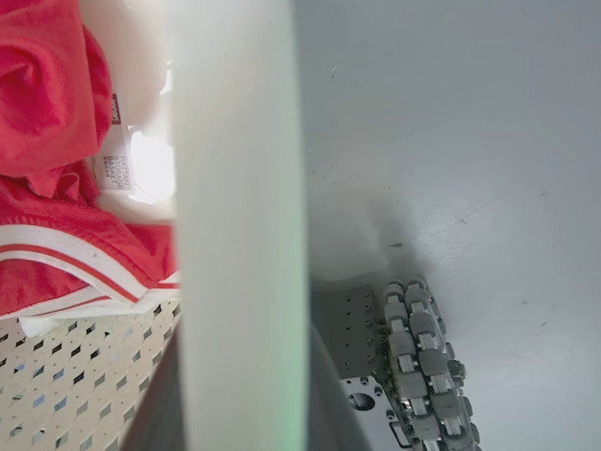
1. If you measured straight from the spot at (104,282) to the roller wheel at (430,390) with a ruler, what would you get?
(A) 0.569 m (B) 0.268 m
(B)
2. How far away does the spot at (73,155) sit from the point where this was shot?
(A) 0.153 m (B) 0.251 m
(A)
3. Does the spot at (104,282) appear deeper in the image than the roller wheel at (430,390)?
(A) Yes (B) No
(B)
